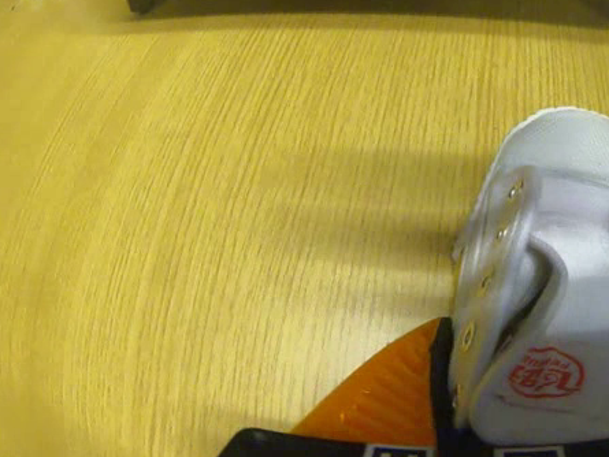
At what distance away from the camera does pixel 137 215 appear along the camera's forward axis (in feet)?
0.703

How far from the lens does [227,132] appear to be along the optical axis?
0.216 m

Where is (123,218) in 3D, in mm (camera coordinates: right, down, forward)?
(-93, -2, 216)

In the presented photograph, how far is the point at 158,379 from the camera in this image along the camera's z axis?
0.186 m

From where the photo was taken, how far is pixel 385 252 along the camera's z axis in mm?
174

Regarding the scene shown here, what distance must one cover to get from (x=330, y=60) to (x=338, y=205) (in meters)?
0.090

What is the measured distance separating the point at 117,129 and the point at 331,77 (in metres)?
0.129

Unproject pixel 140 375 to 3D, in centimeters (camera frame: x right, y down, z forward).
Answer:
(-8.2, 7.8, 18.9)

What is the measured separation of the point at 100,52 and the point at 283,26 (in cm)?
14.2

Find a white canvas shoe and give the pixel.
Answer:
(589, 188)

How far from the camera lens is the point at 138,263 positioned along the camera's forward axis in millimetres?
206

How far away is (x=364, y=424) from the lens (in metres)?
0.096

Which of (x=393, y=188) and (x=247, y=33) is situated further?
(x=247, y=33)

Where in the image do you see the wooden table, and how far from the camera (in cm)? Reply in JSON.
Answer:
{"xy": [130, 188], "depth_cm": 22.1}

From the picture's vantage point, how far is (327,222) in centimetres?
18.5

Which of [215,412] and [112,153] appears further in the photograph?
[112,153]

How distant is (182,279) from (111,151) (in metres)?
0.096

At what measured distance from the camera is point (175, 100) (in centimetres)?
23.3
